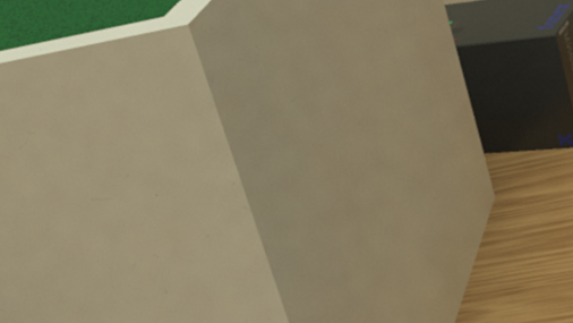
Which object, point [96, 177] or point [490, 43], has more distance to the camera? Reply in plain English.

Of point [96, 177] and point [490, 43], the camera is farther from point [490, 43].

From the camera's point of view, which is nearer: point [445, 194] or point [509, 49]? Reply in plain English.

Between point [445, 194] and point [509, 49], the one more in the foreground is point [445, 194].

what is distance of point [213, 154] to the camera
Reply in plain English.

The camera sees point [213, 154] at a depth of 0.439 meters.

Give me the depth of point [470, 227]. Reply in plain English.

From the viewpoint of this photo, point [470, 227] is 0.699 meters away.

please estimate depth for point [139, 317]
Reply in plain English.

Judging by eye, point [139, 317] is 0.478 meters from the camera.

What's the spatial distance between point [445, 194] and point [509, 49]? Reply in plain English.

Measured point to point, point [445, 194] and point [509, 49] are 0.142 meters apart.

